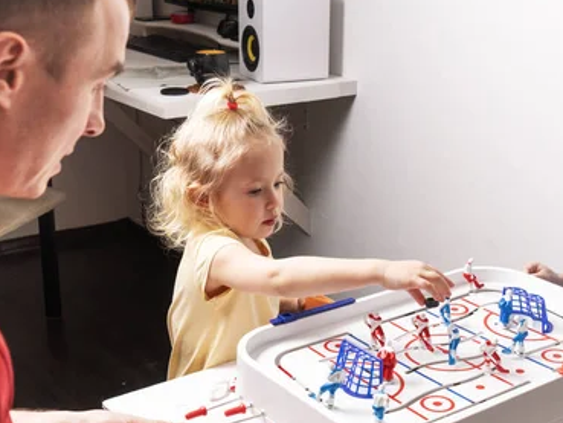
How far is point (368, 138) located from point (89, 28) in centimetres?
192

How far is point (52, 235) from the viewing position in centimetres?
293

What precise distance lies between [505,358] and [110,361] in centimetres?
180

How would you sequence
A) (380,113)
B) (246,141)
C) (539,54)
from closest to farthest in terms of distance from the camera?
1. (246,141)
2. (539,54)
3. (380,113)

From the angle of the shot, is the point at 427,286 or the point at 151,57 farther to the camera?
the point at 151,57

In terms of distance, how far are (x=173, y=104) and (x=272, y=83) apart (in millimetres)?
391

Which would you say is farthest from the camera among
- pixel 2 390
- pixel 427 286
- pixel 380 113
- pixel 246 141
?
pixel 380 113

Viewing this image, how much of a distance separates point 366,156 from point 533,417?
5.54ft

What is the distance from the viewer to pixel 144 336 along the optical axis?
2.87 meters

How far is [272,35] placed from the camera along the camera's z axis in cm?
254

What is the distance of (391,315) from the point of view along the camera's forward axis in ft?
4.19

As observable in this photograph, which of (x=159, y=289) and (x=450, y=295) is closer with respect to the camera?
(x=450, y=295)

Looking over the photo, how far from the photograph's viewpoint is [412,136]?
2.44m

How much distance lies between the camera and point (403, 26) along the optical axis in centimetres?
239

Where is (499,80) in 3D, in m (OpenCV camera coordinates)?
(0.52, -0.31, 2.11)

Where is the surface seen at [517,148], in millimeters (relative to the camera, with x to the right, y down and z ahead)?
(561, -149, 2094)

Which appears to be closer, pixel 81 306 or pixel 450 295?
pixel 450 295

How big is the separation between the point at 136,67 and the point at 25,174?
77.6 inches

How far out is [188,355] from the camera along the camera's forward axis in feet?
4.79

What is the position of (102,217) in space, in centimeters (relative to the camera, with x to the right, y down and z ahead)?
(-75, 3, 379)

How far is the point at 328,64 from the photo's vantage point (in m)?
2.67

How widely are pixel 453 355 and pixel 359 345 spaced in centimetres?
13

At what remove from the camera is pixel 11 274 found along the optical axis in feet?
11.1
